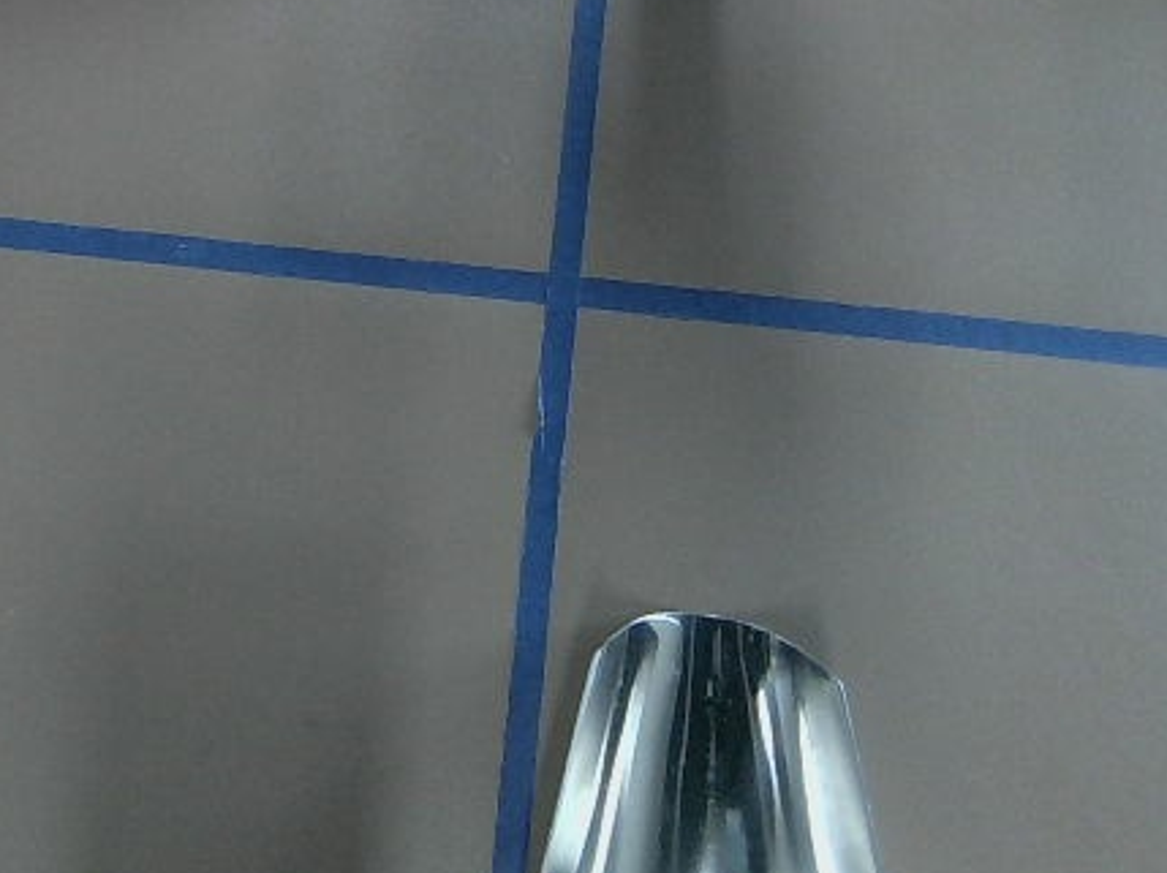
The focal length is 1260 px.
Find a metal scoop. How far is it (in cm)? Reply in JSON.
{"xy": [711, 798], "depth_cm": 36.1}
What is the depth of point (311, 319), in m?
0.406
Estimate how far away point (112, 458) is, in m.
0.399
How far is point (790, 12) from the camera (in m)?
0.424
